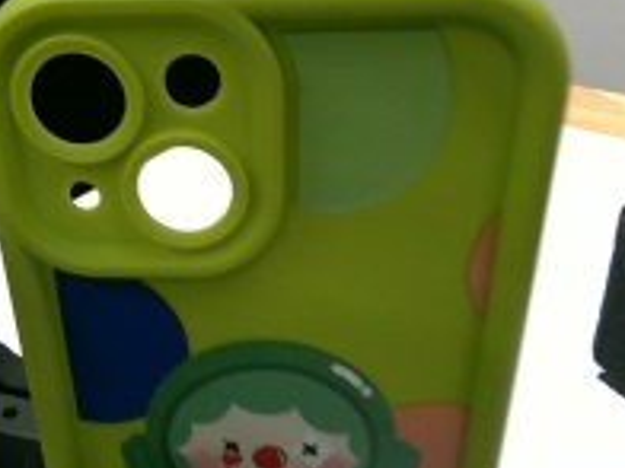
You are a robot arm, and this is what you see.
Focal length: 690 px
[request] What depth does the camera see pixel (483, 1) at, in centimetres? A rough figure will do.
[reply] 7 cm.
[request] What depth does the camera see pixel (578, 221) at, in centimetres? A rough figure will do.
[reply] 39 cm.
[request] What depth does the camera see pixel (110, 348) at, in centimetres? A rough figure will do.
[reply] 9 cm.
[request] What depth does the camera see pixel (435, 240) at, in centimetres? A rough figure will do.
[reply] 8 cm.
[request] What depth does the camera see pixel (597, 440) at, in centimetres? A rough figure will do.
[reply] 28 cm.
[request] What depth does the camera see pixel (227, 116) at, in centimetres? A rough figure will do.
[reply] 7 cm.
